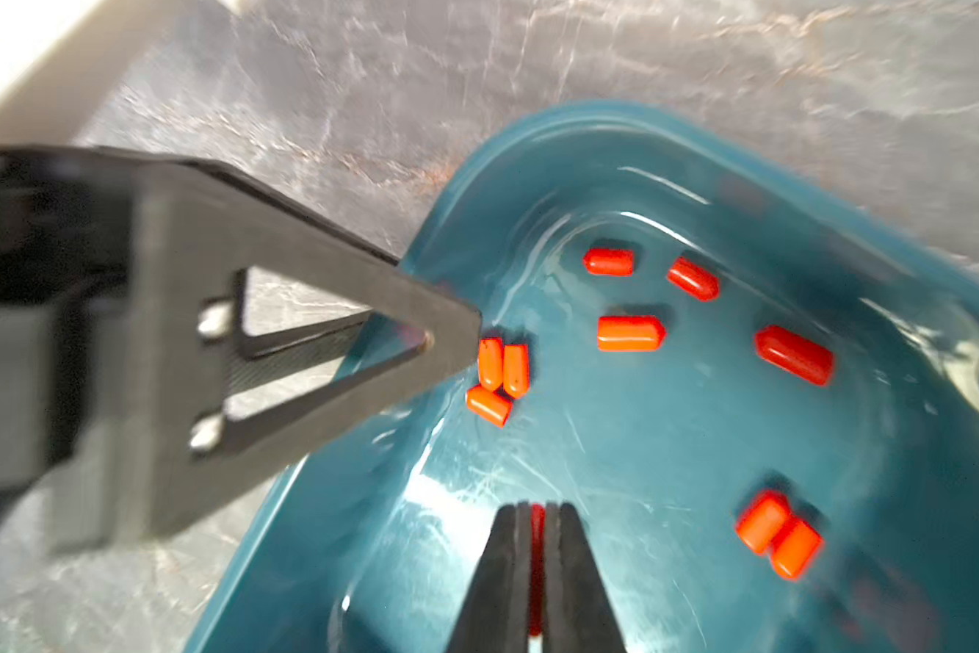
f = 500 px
approach-axis distance from fingertips to the teal box seen at (661, 438): 7.2 centimetres
lateral correction for the teal box seen at (661, 438): 4.7 centimetres right
